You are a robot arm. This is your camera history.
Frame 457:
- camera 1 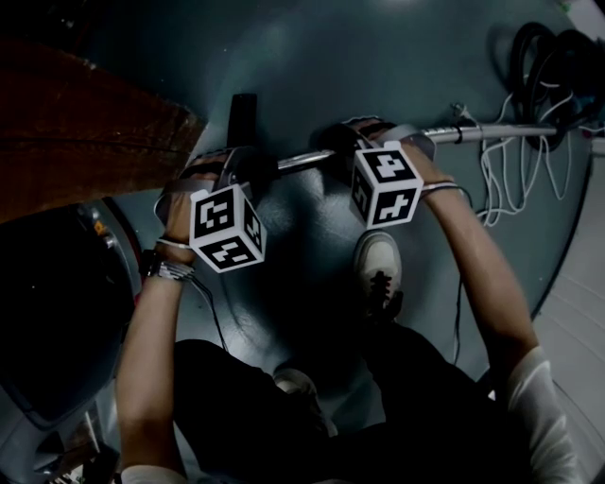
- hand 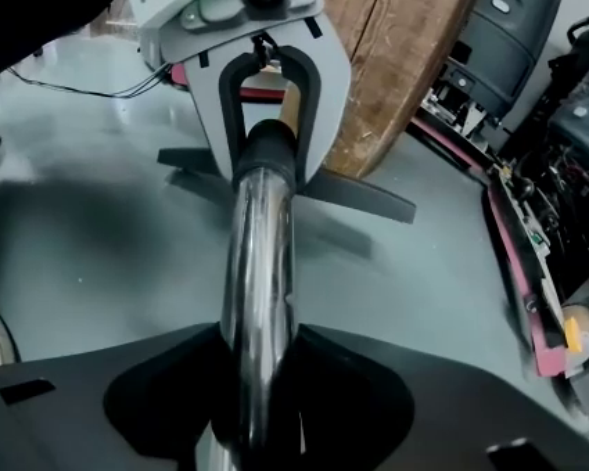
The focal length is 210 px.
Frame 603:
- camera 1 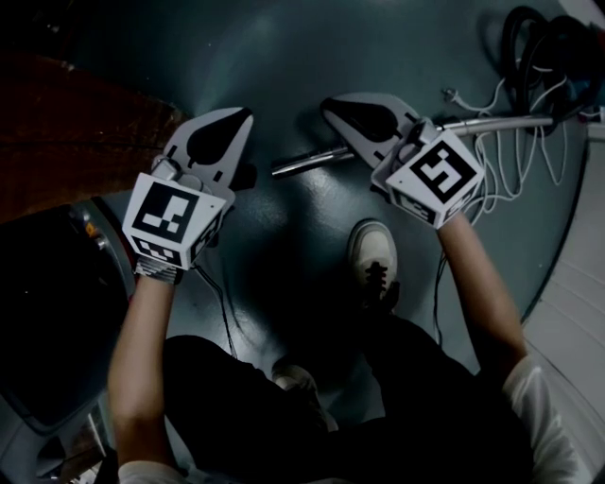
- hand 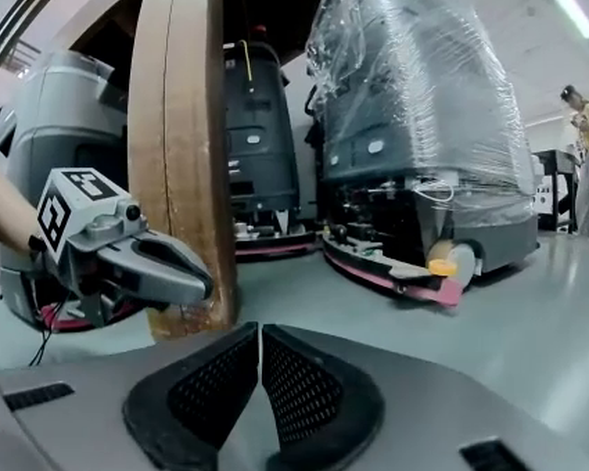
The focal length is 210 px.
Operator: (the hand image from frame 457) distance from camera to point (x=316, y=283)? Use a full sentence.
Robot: Measured from the camera, point (x=316, y=283) is 21.1 centimetres away.
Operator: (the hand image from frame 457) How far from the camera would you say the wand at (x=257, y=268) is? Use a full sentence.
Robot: The distance from the camera to the wand at (x=257, y=268) is 9.9 centimetres.
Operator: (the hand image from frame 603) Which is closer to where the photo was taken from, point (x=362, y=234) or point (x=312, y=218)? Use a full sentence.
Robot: Looking at point (x=362, y=234) and point (x=312, y=218), what sits nearer the lens is point (x=362, y=234).
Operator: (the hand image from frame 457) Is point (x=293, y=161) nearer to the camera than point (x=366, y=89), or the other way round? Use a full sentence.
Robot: Of point (x=366, y=89) and point (x=293, y=161), the lower depth value goes to point (x=293, y=161).
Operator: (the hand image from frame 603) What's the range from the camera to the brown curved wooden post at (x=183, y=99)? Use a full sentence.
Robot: The brown curved wooden post at (x=183, y=99) appears at a camera distance of 27.2 centimetres.
